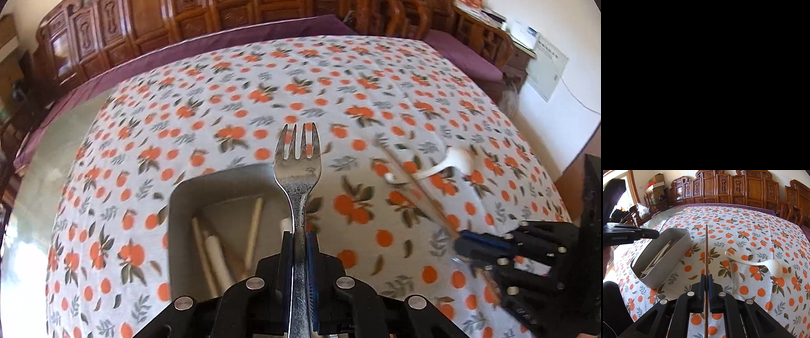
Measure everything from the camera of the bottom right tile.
At what distance from the camera does the tablecloth near (756, 233) appear?
Depth: 298 mm.

Is it more than 500 mm from the camera to the gray bin near (673, 259)?
no

Find the distance between the spot at pixel (742, 228) and the camera.
I'd estimate 332 mm.

Tell me the distance from the viewpoint to the spot at pixel (686, 278).
Maybe 206 mm.

What distance separates the spot at pixel (742, 228) from the spot at pixel (718, 302)?
Estimated: 332 mm.

Is the spot at pixel (736, 297) set back farther from the camera than the spot at pixel (716, 244)?
no

depth of the spot at pixel (718, 302)
70 mm.

